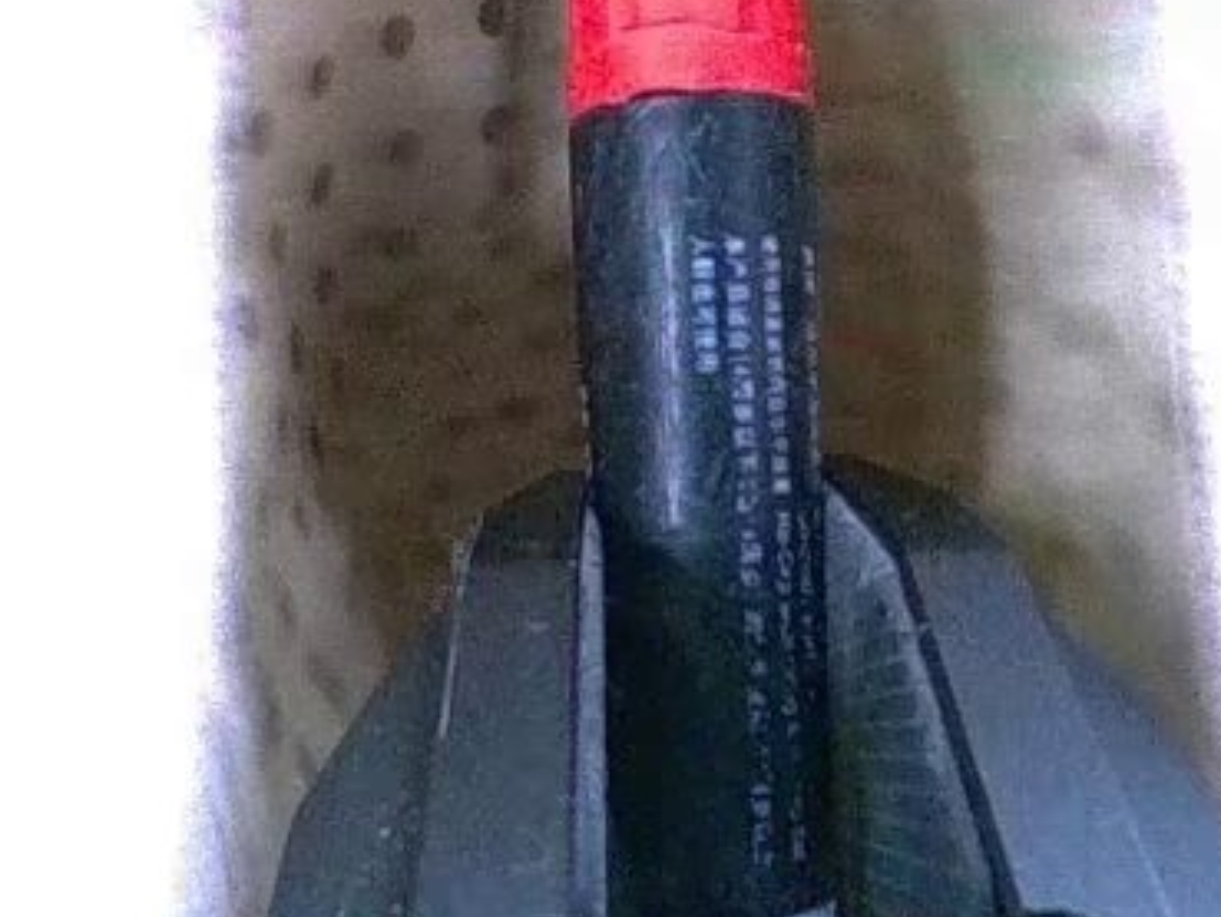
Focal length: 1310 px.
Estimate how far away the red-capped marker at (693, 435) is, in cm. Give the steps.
Actual size ≈ 1.5 cm
Edge pixels: (589, 439), (814, 431)
Apparent size = √((814 - 589)² + (439 - 431)²) = 225 px
Distance = focal length × actual size / apparent size = 1310 × 1.5 / 225 = 8.7 cm
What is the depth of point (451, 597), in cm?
8.1
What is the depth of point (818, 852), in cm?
8.4
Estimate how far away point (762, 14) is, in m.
0.089
